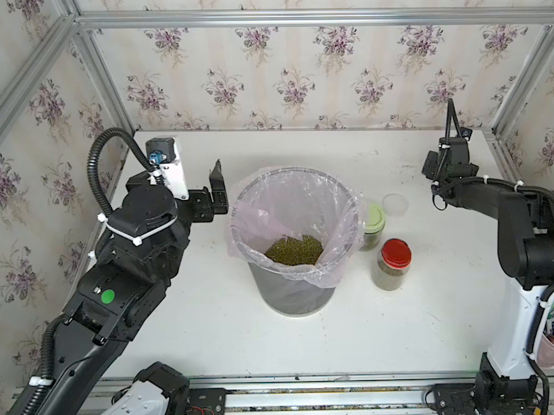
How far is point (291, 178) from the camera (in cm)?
78.4
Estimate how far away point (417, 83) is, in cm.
116.7
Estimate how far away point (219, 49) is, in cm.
106.6
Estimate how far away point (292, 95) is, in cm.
118.6
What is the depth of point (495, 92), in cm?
118.8
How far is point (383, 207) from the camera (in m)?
1.06
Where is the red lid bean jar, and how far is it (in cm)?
(395, 252), 82.6 cm
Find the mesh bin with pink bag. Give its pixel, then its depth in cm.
(307, 239), 94.3 cm
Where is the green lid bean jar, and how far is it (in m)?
(377, 217), 0.913 m
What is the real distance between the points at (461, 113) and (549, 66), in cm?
27.2
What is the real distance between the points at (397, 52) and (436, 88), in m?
0.19
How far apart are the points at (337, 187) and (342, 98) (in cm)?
50.6
